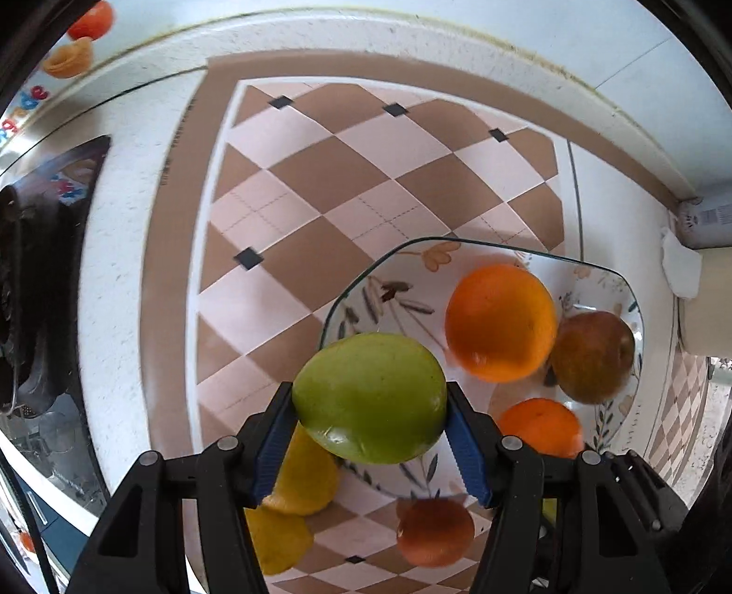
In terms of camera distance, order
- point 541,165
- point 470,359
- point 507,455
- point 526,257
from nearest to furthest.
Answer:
point 507,455
point 470,359
point 526,257
point 541,165

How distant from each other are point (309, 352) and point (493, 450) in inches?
4.87

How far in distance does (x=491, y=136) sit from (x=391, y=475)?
250 mm

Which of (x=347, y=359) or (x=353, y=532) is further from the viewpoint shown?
(x=353, y=532)

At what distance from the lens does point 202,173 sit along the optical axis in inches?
6.44

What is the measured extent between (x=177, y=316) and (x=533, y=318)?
8.25 inches

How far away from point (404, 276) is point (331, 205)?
6.4 centimetres

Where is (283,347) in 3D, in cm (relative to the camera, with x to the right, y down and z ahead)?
(-5.0, 3.1, 16.7)

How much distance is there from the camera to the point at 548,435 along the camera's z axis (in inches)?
4.05

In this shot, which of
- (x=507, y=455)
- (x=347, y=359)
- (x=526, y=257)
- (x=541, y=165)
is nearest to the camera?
(x=507, y=455)

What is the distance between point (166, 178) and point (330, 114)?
128 mm

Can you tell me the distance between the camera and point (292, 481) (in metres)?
0.12

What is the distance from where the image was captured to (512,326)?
121 millimetres

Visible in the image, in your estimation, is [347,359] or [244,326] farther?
[244,326]

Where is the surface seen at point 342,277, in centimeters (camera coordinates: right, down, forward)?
(-1.4, -1.2, 17.2)

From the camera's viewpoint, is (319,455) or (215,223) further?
(215,223)

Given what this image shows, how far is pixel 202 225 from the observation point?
16.4 centimetres

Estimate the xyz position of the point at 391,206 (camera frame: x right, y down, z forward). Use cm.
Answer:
(1.6, -5.8, 17.5)

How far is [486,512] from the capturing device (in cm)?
17.9

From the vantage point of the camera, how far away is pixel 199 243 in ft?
0.54

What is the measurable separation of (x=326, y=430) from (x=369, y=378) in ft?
0.09

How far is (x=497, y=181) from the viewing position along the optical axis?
18.3cm

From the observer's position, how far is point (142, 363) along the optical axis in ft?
0.52
